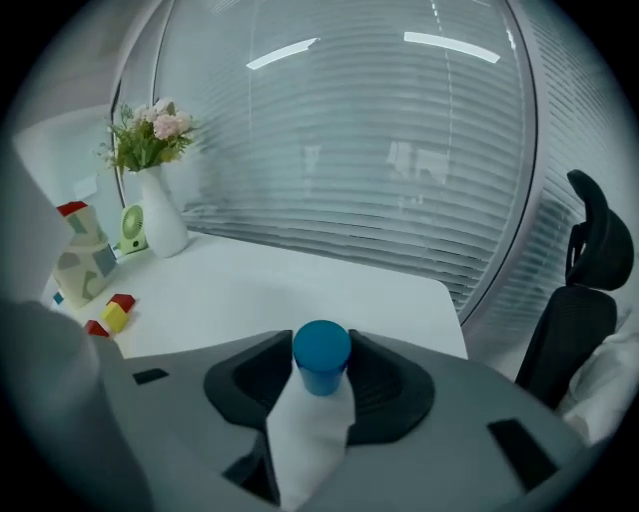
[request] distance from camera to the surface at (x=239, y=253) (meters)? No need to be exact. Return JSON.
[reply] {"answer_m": 0.27}
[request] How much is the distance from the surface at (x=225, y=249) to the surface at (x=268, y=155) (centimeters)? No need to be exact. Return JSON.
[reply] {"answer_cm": 22}
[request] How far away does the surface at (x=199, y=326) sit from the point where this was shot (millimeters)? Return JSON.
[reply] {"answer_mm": 133}
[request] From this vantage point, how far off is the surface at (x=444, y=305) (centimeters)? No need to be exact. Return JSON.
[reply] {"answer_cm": 15}
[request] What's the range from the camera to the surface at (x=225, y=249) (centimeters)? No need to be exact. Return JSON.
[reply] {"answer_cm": 29}
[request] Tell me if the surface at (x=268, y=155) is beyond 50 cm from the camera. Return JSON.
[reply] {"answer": false}
